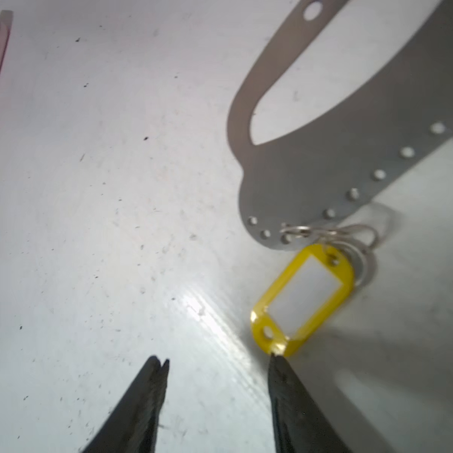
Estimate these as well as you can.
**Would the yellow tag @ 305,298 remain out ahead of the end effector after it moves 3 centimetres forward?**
No

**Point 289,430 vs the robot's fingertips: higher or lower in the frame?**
Lower

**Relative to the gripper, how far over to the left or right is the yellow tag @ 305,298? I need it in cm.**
Right by 3.7 centimetres

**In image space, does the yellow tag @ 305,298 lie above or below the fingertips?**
Above

